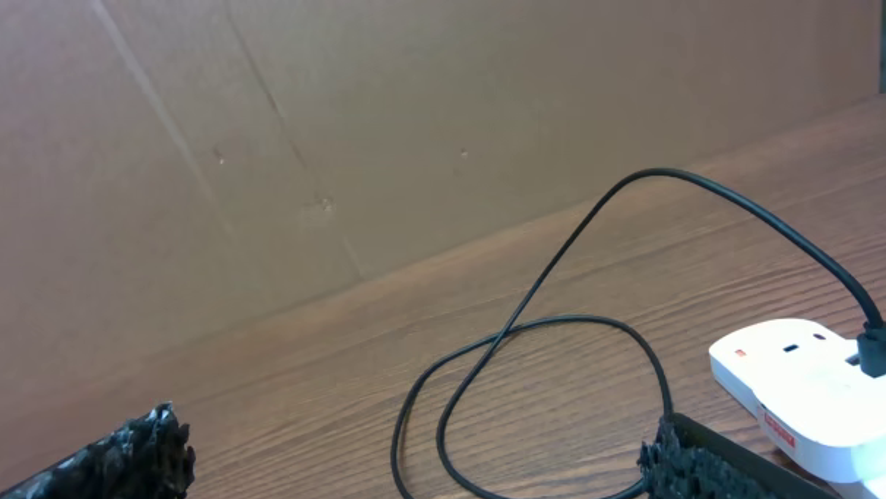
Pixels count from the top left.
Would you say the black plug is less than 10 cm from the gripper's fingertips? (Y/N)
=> N
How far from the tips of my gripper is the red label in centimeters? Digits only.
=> 22.3
